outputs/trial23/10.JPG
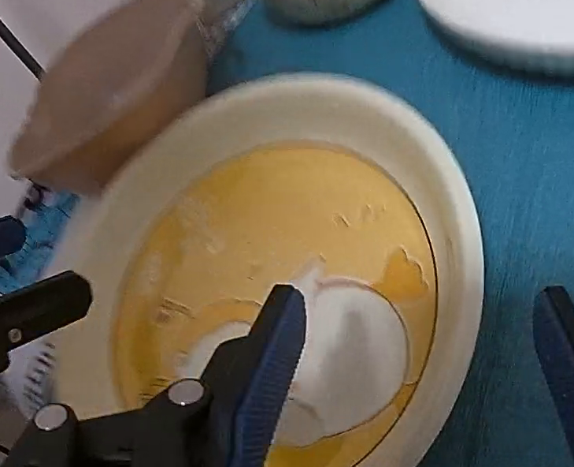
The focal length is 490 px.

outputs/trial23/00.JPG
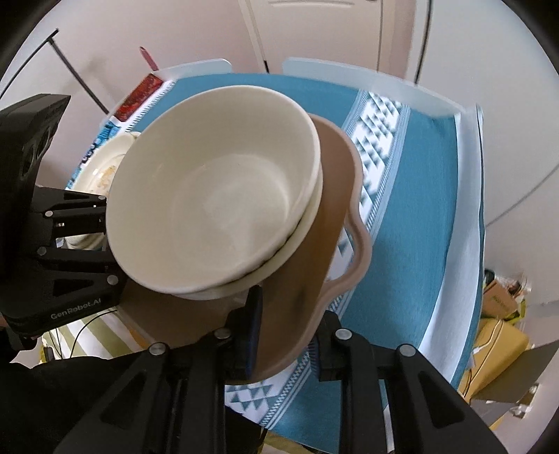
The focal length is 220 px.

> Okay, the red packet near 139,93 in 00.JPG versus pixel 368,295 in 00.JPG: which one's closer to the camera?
It looks like pixel 368,295 in 00.JPG is nearer.
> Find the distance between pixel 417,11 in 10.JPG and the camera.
It's about 24.6 centimeters away.
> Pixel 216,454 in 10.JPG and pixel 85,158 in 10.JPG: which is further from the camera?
Pixel 85,158 in 10.JPG is farther.
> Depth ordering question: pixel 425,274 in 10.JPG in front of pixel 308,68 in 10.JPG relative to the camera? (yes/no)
Yes.
